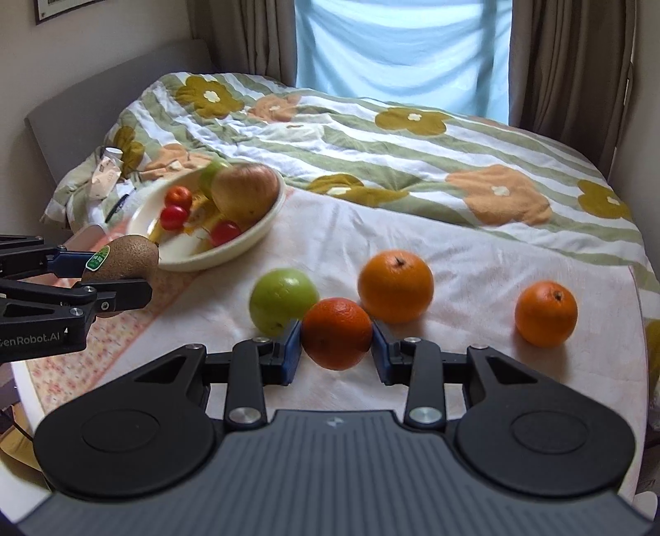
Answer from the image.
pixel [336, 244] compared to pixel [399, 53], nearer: pixel [336, 244]
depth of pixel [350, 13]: 47 in
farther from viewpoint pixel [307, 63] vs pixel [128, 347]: pixel [307, 63]
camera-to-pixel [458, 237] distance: 12 in
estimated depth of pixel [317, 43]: 53 in
